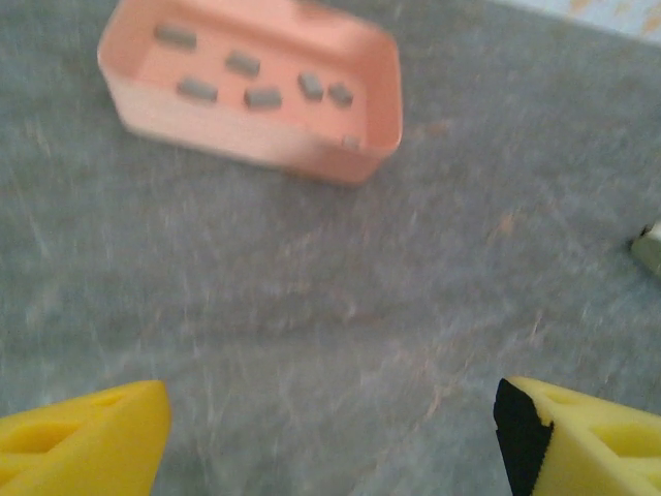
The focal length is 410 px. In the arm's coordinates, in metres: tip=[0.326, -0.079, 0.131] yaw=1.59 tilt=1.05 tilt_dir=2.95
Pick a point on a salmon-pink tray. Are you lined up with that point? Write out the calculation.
Salmon-pink tray: pixel (287, 85)
Spot straight below the gripper: (248, 449)
Offset right in the image ≈ 0.003 m
Offset up in the image ≈ 0.251 m
Image right, in the arm's axes = (cos(yaw), sin(yaw)) = (cos(1.59), sin(1.59)) = (-0.019, 1.000)
Image up, in the arm's axes = (-sin(yaw), cos(yaw)) = (-1.000, -0.019)
Move = offset right · image right + offset up · image up = 0.003 · (-0.019, 1.000) + 0.251 · (-1.000, -0.019) = (-0.251, -0.002) m
Target = tip + move = (0.326, -0.079) + (-0.251, -0.002) = (0.075, -0.081) m
Distance to move = √((-0.251)² + (-0.002)²) = 0.251 m
Lined up (within 0.02 m)? 0.251 ≥ 0.02, so no
